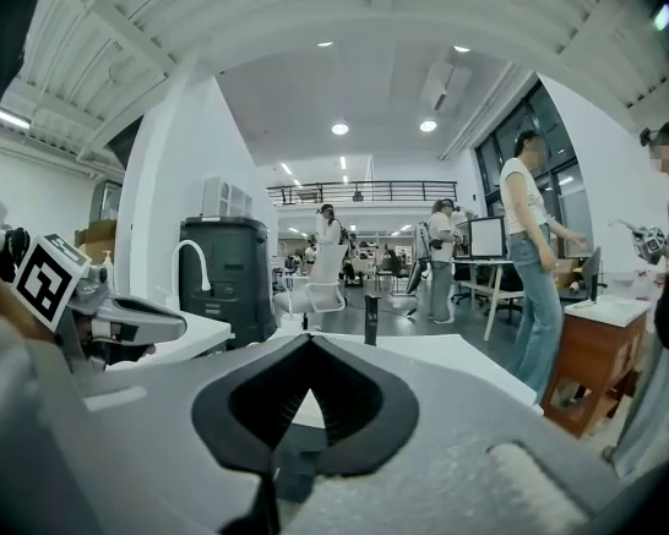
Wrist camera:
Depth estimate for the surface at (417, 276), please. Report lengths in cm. 218.5 cm
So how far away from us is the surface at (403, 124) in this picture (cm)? 472.4 cm
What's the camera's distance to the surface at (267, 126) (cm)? 476.9 cm
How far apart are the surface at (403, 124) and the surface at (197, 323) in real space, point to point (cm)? 678.5 cm
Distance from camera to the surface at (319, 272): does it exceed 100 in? no
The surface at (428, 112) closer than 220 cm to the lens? no
